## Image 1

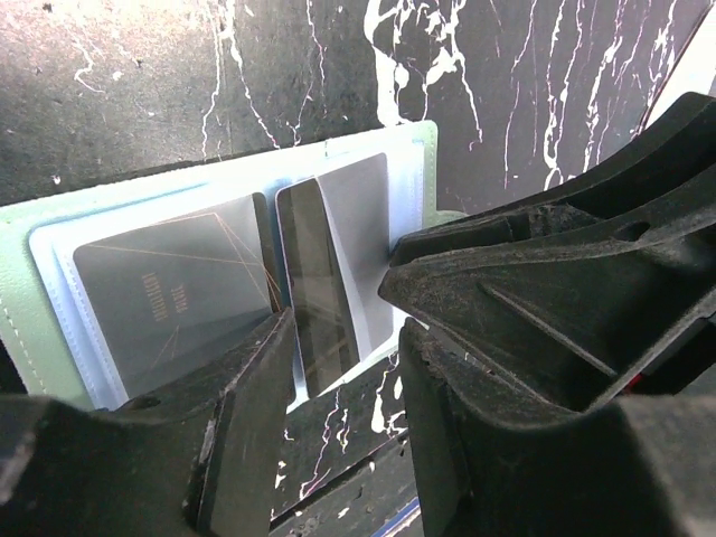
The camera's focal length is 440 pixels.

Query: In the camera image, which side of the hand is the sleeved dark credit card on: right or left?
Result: left
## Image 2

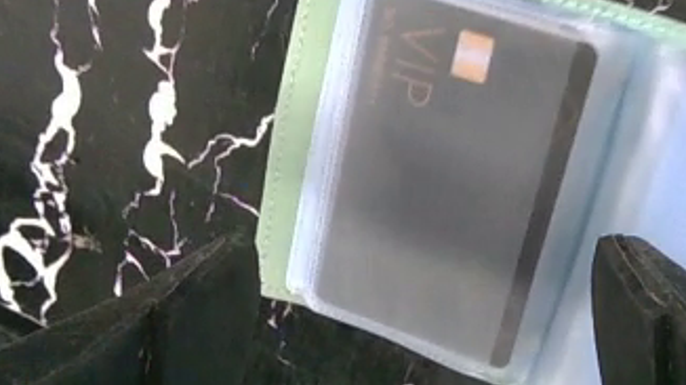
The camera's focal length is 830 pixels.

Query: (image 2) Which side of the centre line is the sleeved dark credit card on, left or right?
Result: right
